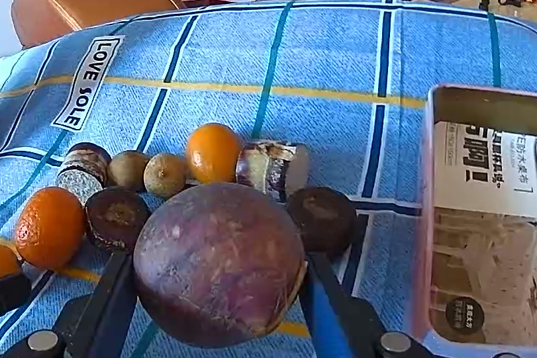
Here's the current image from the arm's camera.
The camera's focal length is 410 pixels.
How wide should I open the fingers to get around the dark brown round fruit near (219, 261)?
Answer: About 4.7 centimetres
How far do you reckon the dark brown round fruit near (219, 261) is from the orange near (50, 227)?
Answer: About 13.3 centimetres
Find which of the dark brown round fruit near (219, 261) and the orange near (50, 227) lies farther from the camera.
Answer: The orange
